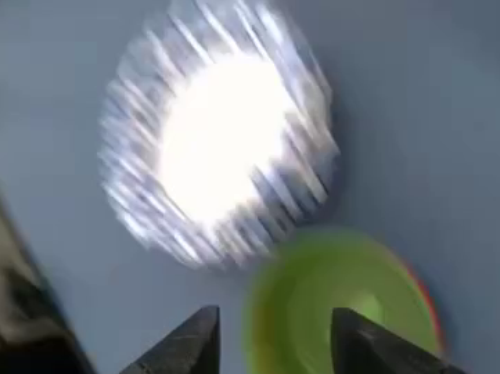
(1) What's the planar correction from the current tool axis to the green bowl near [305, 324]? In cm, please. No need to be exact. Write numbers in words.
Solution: Right by four centimetres / down by ten centimetres
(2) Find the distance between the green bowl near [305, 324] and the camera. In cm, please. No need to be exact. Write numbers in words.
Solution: Thirty centimetres
